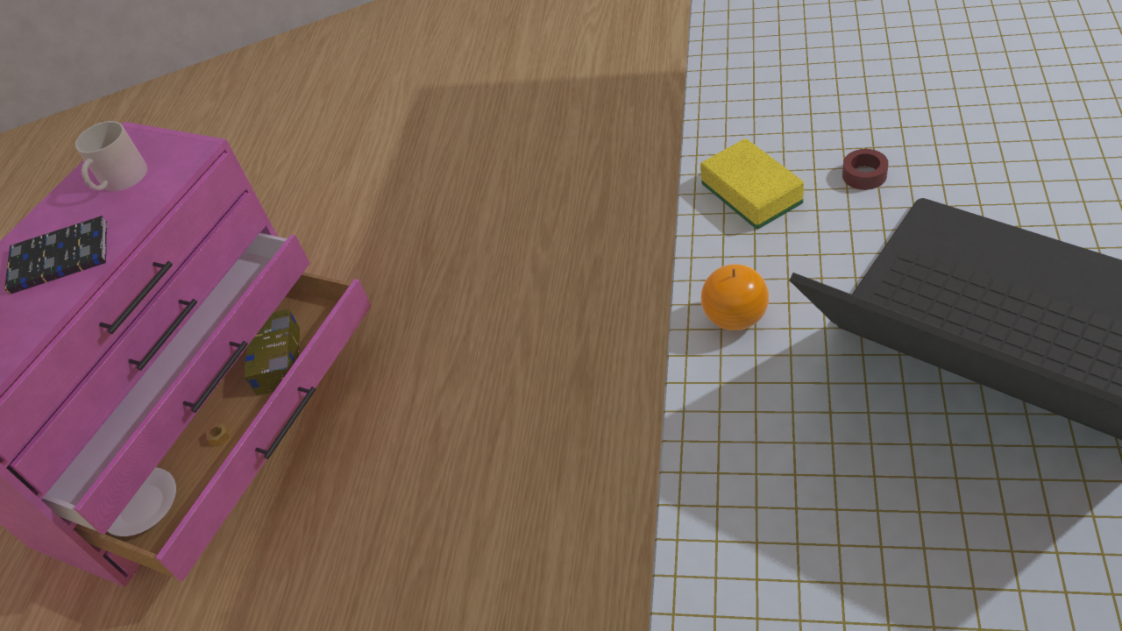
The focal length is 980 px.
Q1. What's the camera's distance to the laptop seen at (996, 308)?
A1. 38 in.

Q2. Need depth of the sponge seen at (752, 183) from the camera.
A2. 44 in.

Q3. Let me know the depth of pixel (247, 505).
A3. 78 in.

